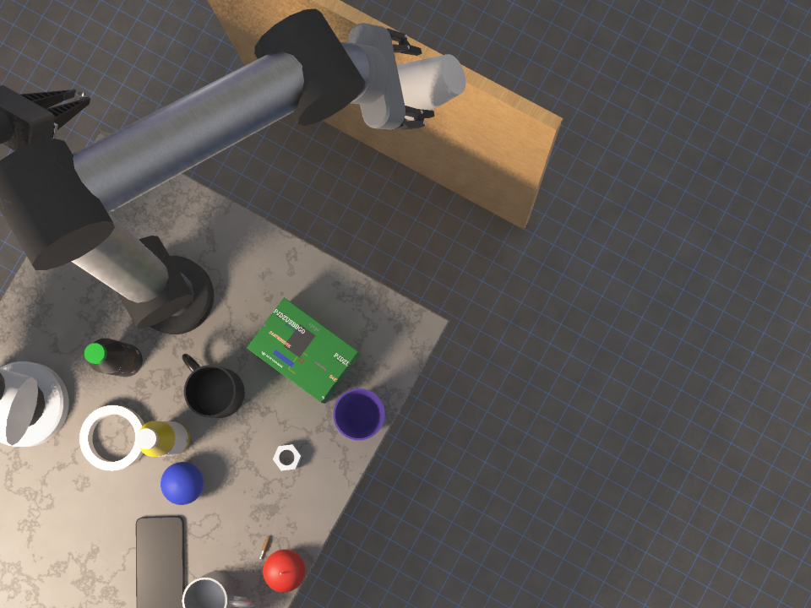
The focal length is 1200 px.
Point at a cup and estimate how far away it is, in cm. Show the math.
Position in the image: (358, 414)
Edge pixels: (340, 432), (377, 396)
Size in pixels = sqrt((377 - 340)**2 + (432 - 396)**2) = 52 px
Physical size ~ 8.0 cm
Distance = focal length * physical size / size in pixels = 1200 * 8.0 / 52 = 184.6 cm
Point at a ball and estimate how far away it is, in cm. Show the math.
Position in the image: (182, 483)
Edge pixels: (160, 483), (203, 483)
Size in pixels = 203 - 160 = 43 px
Physical size ~ 6.4 cm
Distance = focal length * physical size / size in pixels = 1200 * 6.4 / 43 = 178.6 cm
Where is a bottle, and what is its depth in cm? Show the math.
Position in the image: (113, 357)
Edge pixels: (110, 374), (116, 340)
Size in pixels = sqrt((116 - 110)**2 + (374 - 340)**2) = 35 px
Physical size ~ 5.2 cm
Distance = focal length * physical size / size in pixels = 1200 * 5.2 / 35 = 178.3 cm
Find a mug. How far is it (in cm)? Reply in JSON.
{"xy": [214, 593], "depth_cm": 188.4}
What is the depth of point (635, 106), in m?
2.62
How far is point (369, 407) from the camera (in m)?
1.91
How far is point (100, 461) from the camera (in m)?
1.89
